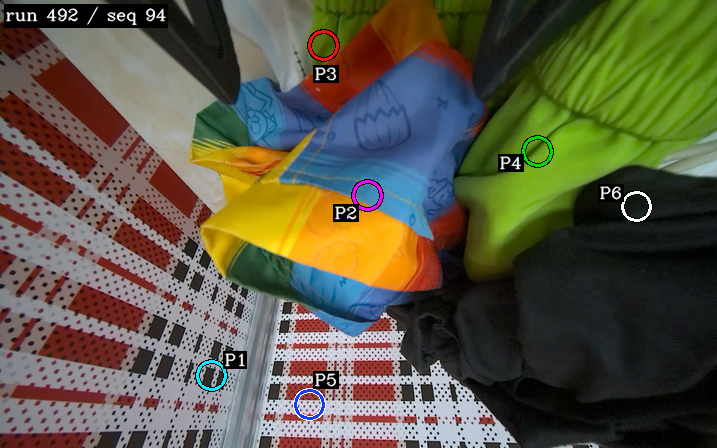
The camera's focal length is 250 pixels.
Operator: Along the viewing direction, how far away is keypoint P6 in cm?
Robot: 8.3 cm
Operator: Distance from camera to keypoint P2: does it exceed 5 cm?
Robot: Yes
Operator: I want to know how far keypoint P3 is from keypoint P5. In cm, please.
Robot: 46.0 cm
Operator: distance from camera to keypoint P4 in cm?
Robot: 9.2 cm
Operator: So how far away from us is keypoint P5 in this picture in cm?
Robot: 41.3 cm
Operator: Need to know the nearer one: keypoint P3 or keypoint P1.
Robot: Keypoint P3
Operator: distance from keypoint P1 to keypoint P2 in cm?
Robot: 41.0 cm
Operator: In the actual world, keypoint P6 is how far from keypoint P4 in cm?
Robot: 3.4 cm
